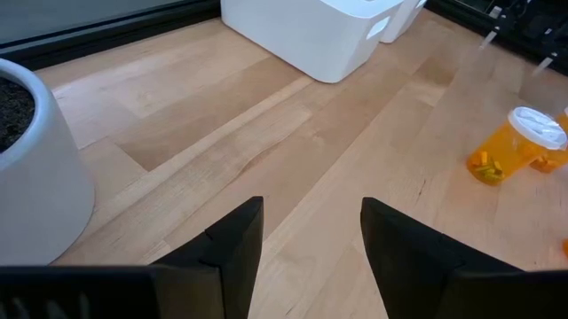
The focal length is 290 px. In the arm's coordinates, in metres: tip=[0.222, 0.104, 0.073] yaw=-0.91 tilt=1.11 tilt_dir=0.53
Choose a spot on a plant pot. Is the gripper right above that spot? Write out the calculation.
Plant pot: at (46, 182)
Going straight down, the gripper lands at: (268, 286)
Error right in the picture ≈ -0.111 m
Error up in the picture ≈ 0.018 m
Picture right, in the arm's axes = (cos(yaw), sin(yaw)) = (cos(-0.91), sin(-0.91)) = (0.614, -0.790)
Picture up, in the arm's axes = (-sin(yaw), cos(yaw)) = (0.790, 0.614)
Move = error right × picture right + error up × picture up = -0.111 × (0.614, -0.790) + 0.018 × (0.790, 0.614) = (-0.054, 0.099) m
Target = tip + move = (0.222, 0.104) + (-0.054, 0.099) = (0.168, 0.203) m
Distance to move = √((-0.054)² + 0.099²) = 0.113 m
Lined up (within 0.02 m)? 0.113 ≥ 0.02, so no
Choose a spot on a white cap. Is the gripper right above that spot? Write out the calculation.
White cap: at (533, 124)
Going straight down, the gripper lands at: (268, 286)
Error right in the picture ≈ 0.205 m
Error up in the picture ≈ 0.125 m
Picture right, in the arm's axes = (cos(yaw), sin(yaw)) = (cos(-0.91), sin(-0.91)) = (0.614, -0.790)
Picture up, in the arm's axes = (-sin(yaw), cos(yaw)) = (0.790, 0.614)
Move = error right × picture right + error up × picture up = 0.205 × (0.614, -0.790) + 0.125 × (0.790, 0.614) = (0.225, -0.085) m
Target = tip + move = (0.222, 0.104) + (0.225, -0.085) = (0.447, 0.019) m
Distance to move = √(0.225² + (-0.085)²) = 0.241 m
Lined up (within 0.02 m)? 0.241 ≥ 0.02, so no
